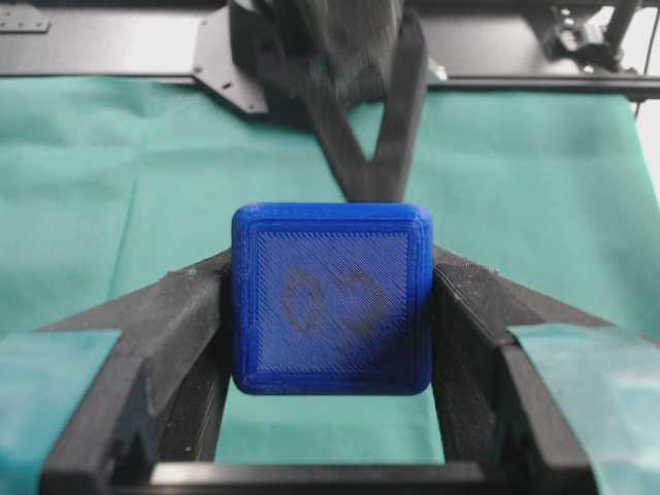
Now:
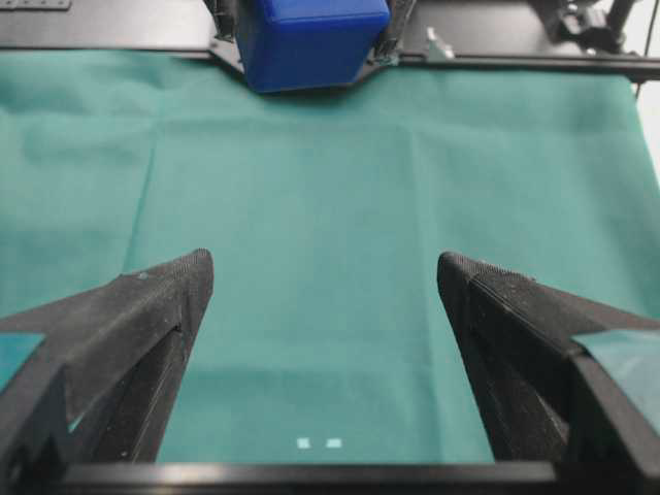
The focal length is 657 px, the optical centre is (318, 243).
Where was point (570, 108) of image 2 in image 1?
[568, 131]
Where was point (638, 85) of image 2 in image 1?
[638, 104]
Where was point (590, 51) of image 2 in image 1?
[588, 68]
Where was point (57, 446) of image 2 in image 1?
on the gripper
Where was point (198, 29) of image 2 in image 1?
[181, 53]
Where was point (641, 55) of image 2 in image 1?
[641, 72]
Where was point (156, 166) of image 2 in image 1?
[138, 201]
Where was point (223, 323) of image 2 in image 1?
hidden
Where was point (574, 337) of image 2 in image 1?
on the gripper
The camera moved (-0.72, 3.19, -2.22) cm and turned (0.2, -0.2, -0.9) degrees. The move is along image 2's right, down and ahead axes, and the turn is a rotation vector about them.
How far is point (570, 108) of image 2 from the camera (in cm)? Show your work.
Match in image 1: (568, 131)
Lens distortion: small
Corrected for the turn = (568, 131) rotated by (-0.2, 0.2, 0.9) degrees = (572, 137)
Parallax in y = 137 - 108 = 29 px
Pixels from centre = 137 - 243 = -106 px
Depth = (focal length · move down - pixels from centre · move ahead) / parallax = (657 · 3.19 - (-106) · (-2.22)) / 29 = (2095.83 - 235.32) / 29 = 1860.51 / 29 = 64.2 cm
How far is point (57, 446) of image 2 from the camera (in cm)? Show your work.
Match in image 1: it moves with the camera, so can't triangulate
Estimated depth ≈ 8.8 cm
